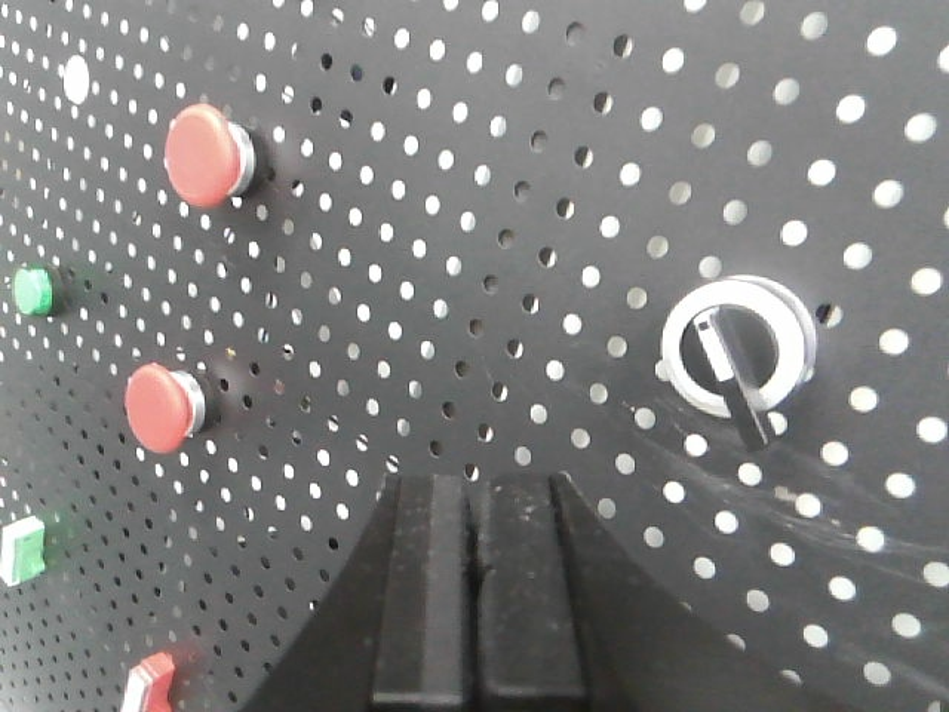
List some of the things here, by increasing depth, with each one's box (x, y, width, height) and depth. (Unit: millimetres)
red push button: [165, 104, 90, 104], 285 mm
red push button: [125, 363, 80, 91], 320 mm
green push button: [13, 267, 42, 49], 391 mm
green rocker switch: [0, 516, 46, 71], 429 mm

